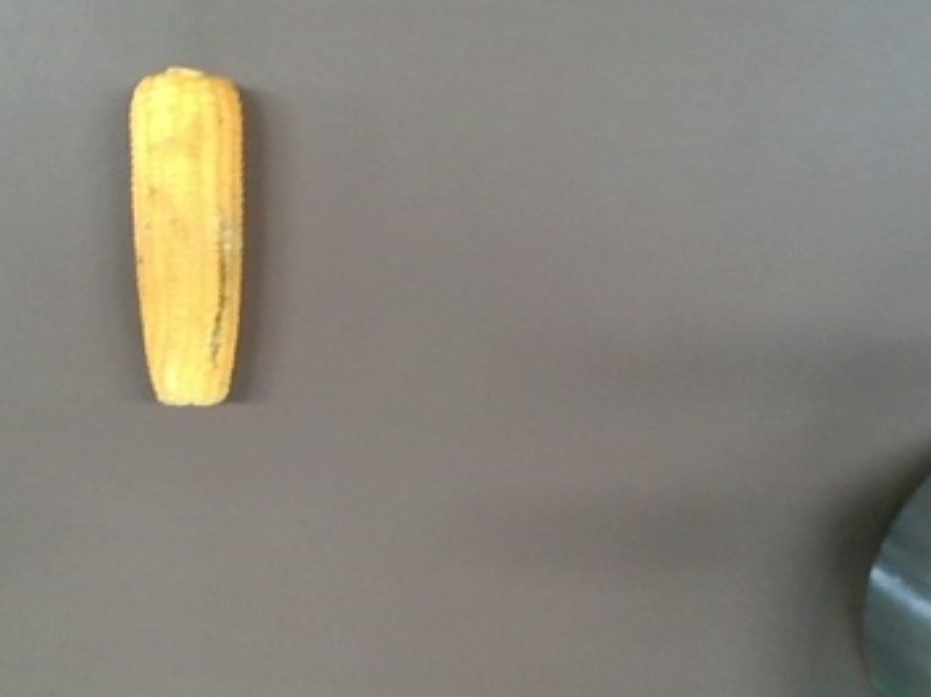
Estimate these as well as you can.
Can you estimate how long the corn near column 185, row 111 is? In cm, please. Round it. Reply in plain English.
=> At its longest, the corn near column 185, row 111 measures roughly 15 centimeters.
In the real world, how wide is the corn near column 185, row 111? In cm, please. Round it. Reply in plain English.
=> The real width of the corn near column 185, row 111 is roughly 5 centimeters.
